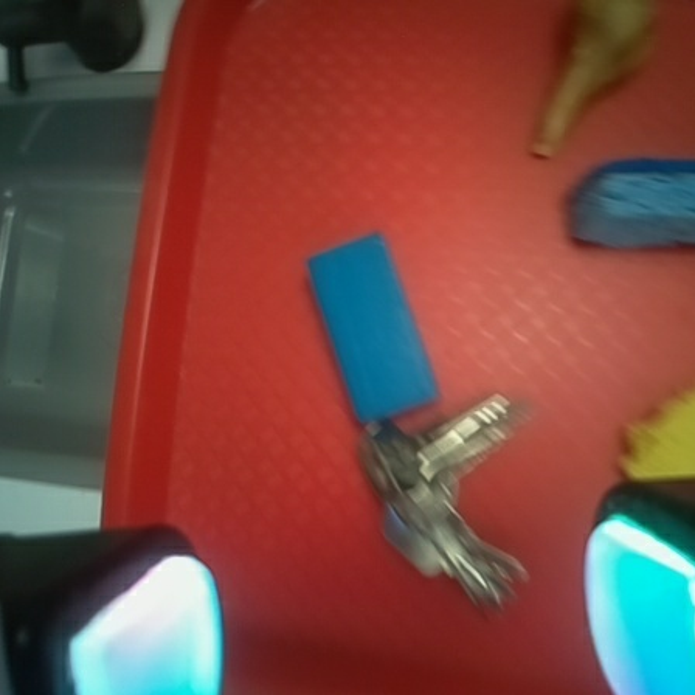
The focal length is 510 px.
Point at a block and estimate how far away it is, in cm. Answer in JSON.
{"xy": [388, 373], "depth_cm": 17.6}
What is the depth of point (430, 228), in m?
0.19
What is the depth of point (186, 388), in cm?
19.3
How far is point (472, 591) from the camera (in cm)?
17.7
